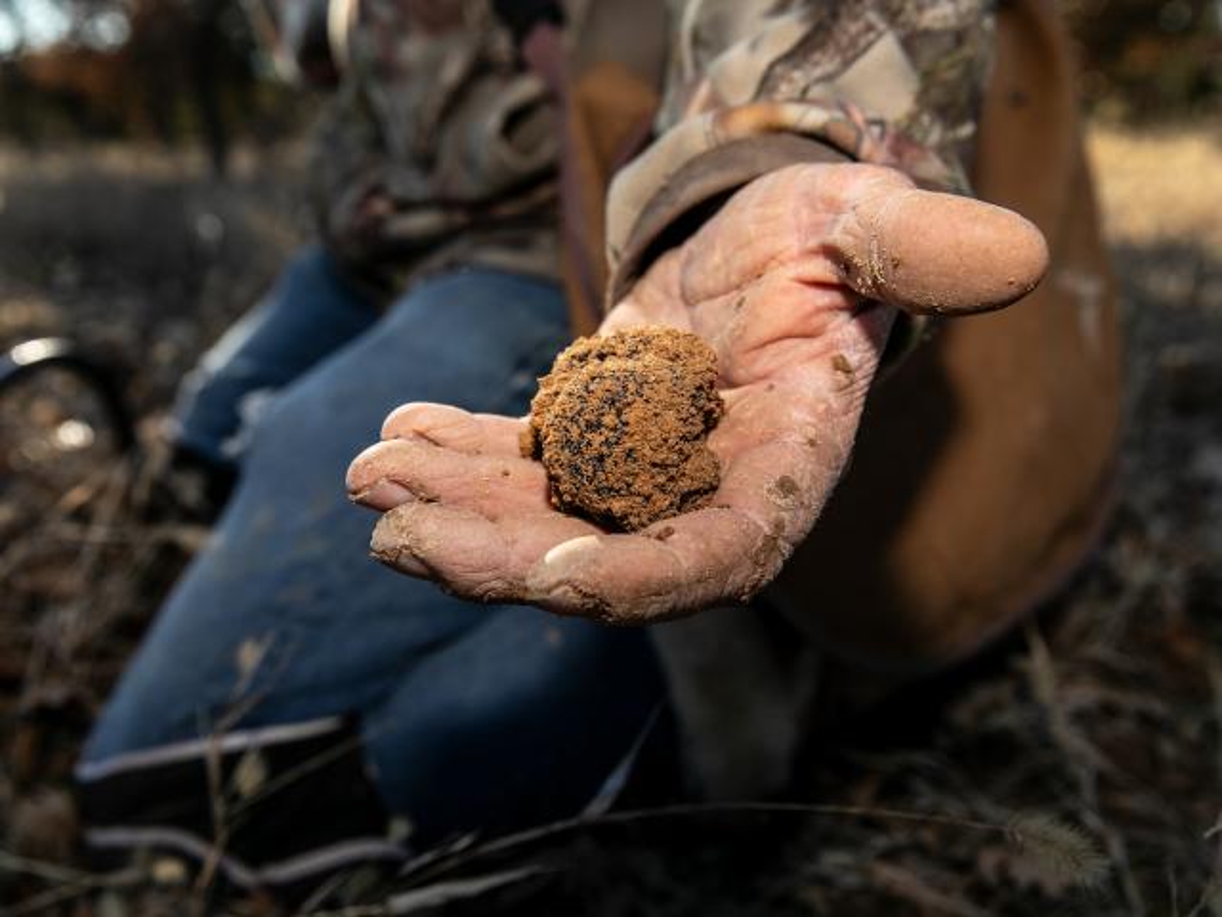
> Would you mind estimating how wide the truffle near [629, 426] is? (Unit: cm)
4.3cm
